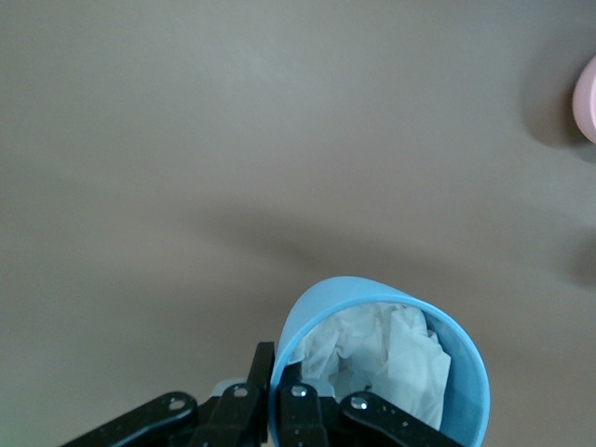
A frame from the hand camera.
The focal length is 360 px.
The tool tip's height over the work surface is 29 cm.
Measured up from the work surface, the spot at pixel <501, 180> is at 0 cm.
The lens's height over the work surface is 43 cm.
